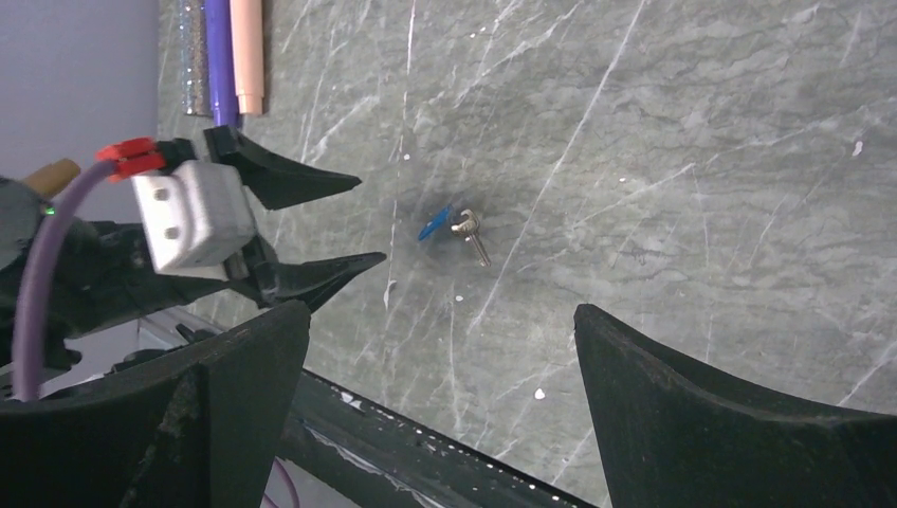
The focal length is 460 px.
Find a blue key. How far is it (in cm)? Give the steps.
Position in the image: (443, 216)
Opposite edges: (419, 238), (453, 207)
Apparent size = √((453 - 419)² + (238 - 207)²) = 46 px
Physical size ≈ 4.2 cm
Depth = focal length × physical size / apparent size = 460 × 4.2 / 46 = 42.0 cm
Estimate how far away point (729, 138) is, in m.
0.29
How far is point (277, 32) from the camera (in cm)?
53.4
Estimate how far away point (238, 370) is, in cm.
10.2
